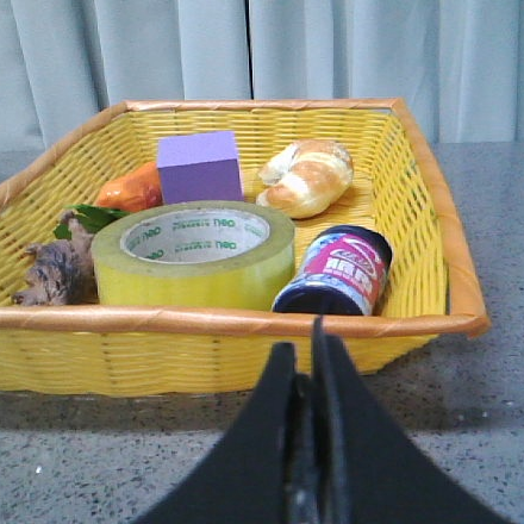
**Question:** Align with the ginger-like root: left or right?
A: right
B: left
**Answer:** B: left

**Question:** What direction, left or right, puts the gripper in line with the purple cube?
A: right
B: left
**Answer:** B: left

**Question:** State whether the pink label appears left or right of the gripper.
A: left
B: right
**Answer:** B: right

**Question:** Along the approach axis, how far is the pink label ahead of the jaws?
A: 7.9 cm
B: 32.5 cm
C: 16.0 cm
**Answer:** C: 16.0 cm

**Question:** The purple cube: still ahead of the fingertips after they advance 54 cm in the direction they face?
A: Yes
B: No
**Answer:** B: No

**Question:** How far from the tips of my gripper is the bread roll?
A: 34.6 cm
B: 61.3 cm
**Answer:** A: 34.6 cm

